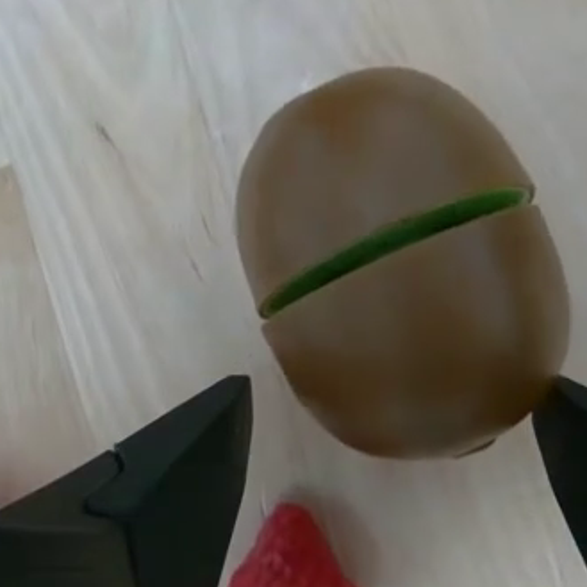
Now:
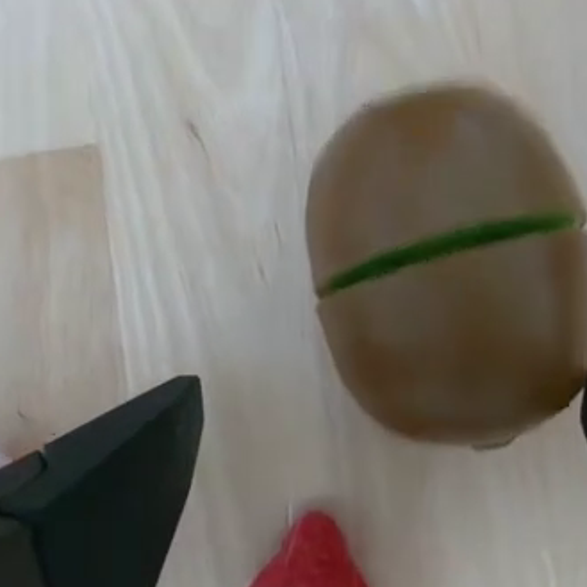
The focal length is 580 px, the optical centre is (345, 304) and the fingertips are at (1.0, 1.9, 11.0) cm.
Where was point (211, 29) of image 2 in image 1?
[105, 27]
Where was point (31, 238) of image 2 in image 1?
out of view
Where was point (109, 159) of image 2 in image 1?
[25, 177]
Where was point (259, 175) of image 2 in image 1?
[177, 169]
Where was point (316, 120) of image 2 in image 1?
[227, 104]
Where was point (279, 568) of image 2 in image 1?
[253, 565]
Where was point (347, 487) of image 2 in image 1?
[318, 478]
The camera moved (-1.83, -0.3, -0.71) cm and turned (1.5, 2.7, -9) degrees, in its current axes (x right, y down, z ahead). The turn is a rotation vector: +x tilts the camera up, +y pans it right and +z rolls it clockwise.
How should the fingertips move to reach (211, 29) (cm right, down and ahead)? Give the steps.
Match in image 1: (105, 27)
Lens distortion: small
Corrected for the turn = (105, 27) rotated by (-1.5, -2.7, 9) degrees = (122, 4)
Parallax in x = 122 - 211 = -89 px
Pixels from centre = 122 - 345 = -223 px
Depth = (focal length * move right - pixels from centre * move ahead) / parallax = (580 * (-1.83) - (-223) * (-0.71)) / (-89) = (-1061.4 - 158.33) / (-89) = -1219.73 / (-89) = 13.7 cm
Right of the camera = (x - centre x) * depth / focal length = (211 - 345) * 13.7 / 580 = -3.2 cm
Down from the camera = (y - centre y) * depth / focal length = (29 - 304) * 13.7 / 580 = -6.5 cm
Offset = (right, down, depth) - fingertips = (-3.2, -6.5, 13.7) - (1.0, 1.9, 11.0) = (-4.2, -8.4, 2.7) cm
Between the fingers? no
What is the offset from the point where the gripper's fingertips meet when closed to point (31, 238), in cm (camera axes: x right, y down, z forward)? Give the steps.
Match in image 1: out of view, so can't triangulate
Depth by eye ~ 13.6 cm
Right of the camera = (x - centre x) * depth / focal length = (31 - 345) * 13.6 / 580 = -7.4 cm
Down from the camera = (y - centre y) * depth / focal length = (238 - 304) * 13.6 / 580 = -1.5 cm
Offset = (right, down, depth) - fingertips = (-7.4, -1.5, 13.6) - (1.0, 1.9, 11.0) = (-8.4, -3.4, 2.6) cm
Between the fingers? no
